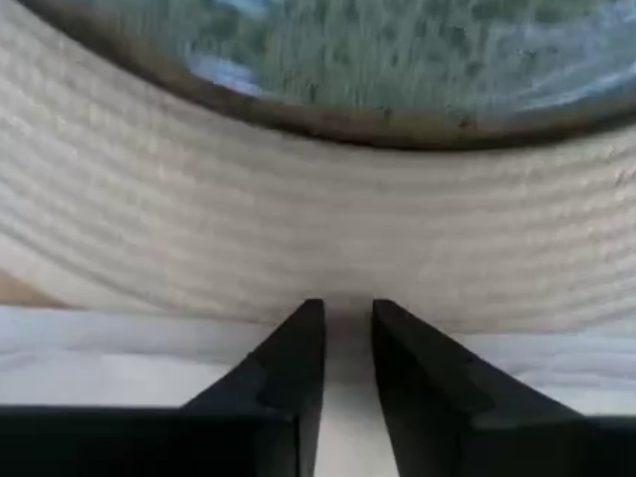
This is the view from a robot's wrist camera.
Operator: In three-dimensional space, how far apart are point (16, 14) and point (19, 315) (metres)? A rough figure will do. Leave out the unit.
Robot: 0.07
Operator: Estimate the true distance between point (319, 126) and point (349, 355). Use metres. A rough figure will do. Leave out the unit.
Robot: 0.05
Operator: Range to point (16, 14) (metres)? A rough figure will do. Leave out the unit.
Robot: 0.09
Operator: Checking: how far is point (188, 343) from my camera right now (metres)? A rough figure will do. Leave out the unit.
Robot: 0.11
Operator: Is point (19, 315) at less than 0.19 metres from the camera? (yes/no)
Robot: yes
Operator: How far is point (319, 126) from where the picture was taken (metres)? A rough figure will do. Leave out the unit.
Robot: 0.10
Operator: Quick one: depth of point (602, 173) (metres)? A rough figure will do. Leave out the unit.
Robot: 0.10
Operator: Between point (188, 343) and point (374, 51), what's the distance (metres)? A rough figure will do. Leave out the unit.
Robot: 0.08
